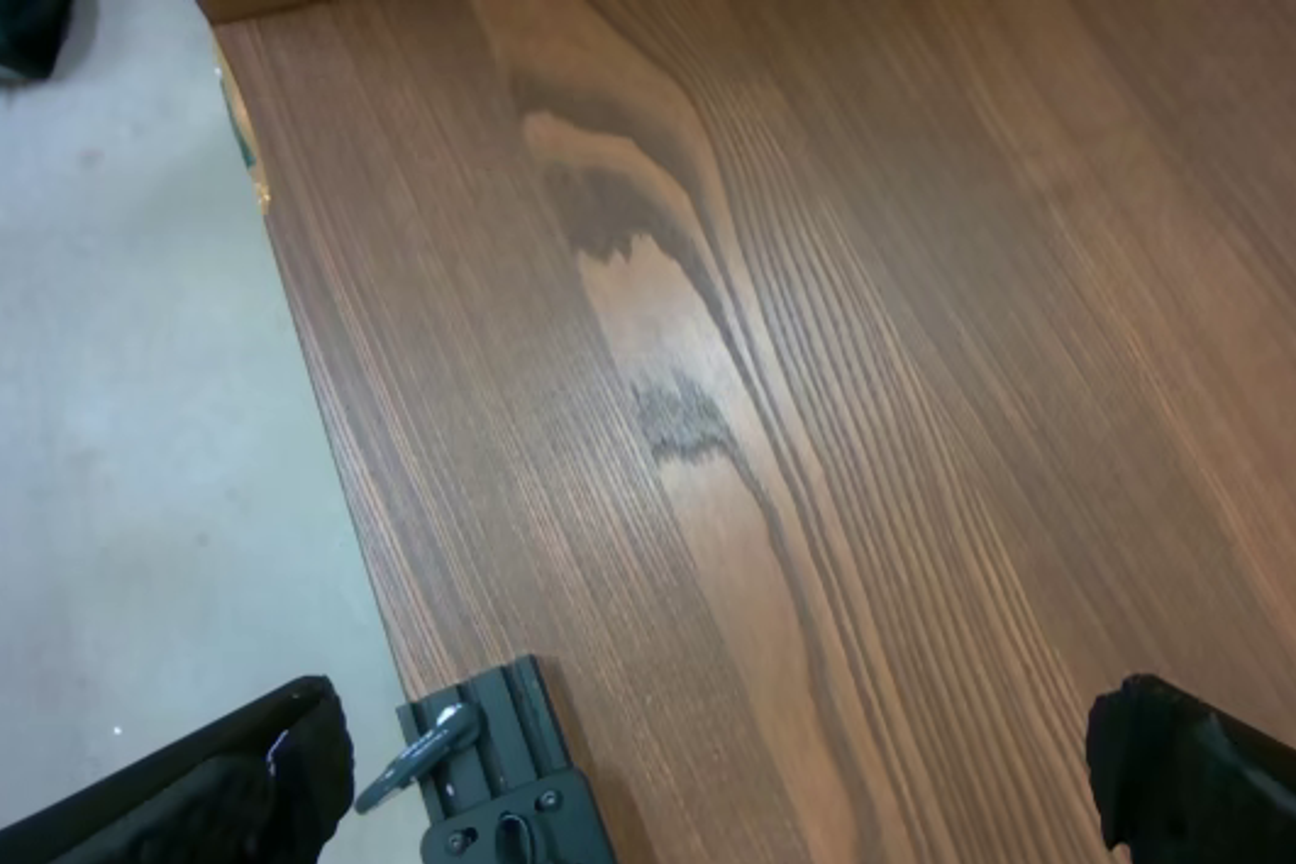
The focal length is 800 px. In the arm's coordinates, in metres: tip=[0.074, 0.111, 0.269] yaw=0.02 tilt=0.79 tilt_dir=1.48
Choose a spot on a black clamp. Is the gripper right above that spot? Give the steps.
Black clamp: at (516, 828)
Going straight down, the gripper lands at: (657, 710)
Error right in the image: about -0.057 m
Error up in the image: about -0.046 m
Image right, in the arm's axes = (cos(yaw), sin(yaw)) = (cos(0.02), sin(0.02)) = (1.000, 0.020)
Image up, in the arm's axes = (-sin(yaw), cos(yaw)) = (-0.020, 1.000)
Move = error right * image right + error up * image up = -0.057 * (1.000, 0.020) + (-0.046) * (-0.020, 1.000) = (-0.056, -0.047) m
Goal = tip + move = (0.074, 0.111) + (-0.056, -0.047) = (0.018, 0.064) m
Length of the move = sqrt((-0.056)^2 + (-0.047)^2) = 0.073 m
Lined up (within 0.02 m)? 0.073 >= 0.02, so no
